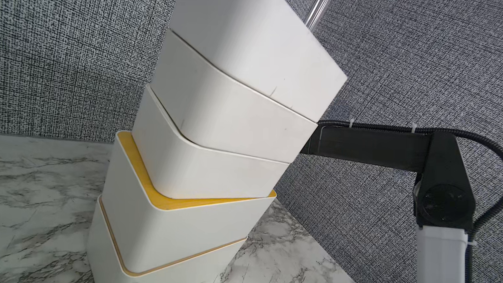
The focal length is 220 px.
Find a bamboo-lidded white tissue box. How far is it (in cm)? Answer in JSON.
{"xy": [164, 230], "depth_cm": 21.2}
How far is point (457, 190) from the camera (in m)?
0.29
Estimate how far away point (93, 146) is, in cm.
49.4
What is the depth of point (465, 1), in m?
0.55
